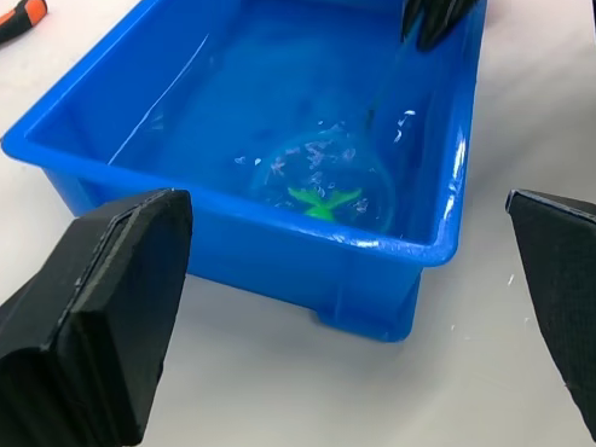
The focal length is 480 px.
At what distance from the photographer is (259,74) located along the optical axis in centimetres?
33.2

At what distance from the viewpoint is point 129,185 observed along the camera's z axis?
18.7 centimetres

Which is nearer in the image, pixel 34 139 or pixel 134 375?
pixel 134 375

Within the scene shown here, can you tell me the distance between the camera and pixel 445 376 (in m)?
0.228

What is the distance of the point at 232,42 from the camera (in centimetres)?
35.2

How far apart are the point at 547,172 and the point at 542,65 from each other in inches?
4.65

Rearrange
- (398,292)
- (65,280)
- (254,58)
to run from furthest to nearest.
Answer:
(254,58), (398,292), (65,280)

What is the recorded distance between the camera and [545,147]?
1.036 ft

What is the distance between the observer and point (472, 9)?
10.34 inches

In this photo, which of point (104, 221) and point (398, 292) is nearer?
point (104, 221)

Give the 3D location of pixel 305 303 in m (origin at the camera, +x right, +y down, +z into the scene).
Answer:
(0.003, 0.040, 0.236)

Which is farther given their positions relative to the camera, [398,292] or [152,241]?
[398,292]

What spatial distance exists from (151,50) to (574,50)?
1.100 ft

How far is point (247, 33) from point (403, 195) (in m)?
0.182

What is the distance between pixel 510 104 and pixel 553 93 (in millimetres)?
41

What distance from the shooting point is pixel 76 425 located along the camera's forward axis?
62 millimetres

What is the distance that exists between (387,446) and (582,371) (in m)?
0.159

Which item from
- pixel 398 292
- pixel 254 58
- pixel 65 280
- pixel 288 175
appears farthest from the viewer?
pixel 254 58

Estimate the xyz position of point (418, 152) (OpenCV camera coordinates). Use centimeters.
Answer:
(7.4, -4.4, 29.1)

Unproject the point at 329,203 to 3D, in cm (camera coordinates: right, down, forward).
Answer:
(1.7, -1.1, 26.6)

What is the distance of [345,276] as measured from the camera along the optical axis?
20.1 cm

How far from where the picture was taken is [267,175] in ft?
0.913

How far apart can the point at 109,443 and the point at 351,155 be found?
0.238 m
